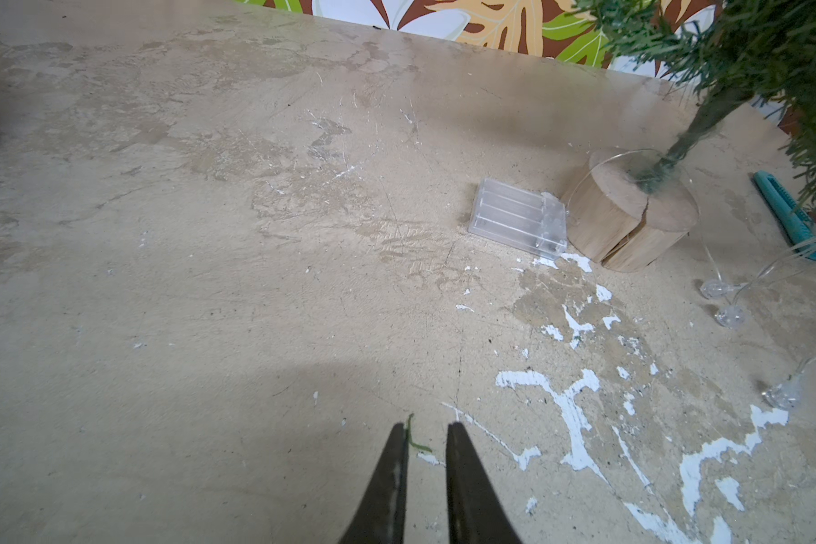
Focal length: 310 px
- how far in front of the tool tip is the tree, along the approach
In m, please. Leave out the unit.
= 0.123
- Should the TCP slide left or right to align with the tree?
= right
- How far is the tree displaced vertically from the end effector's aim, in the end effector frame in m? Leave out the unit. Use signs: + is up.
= 0.112
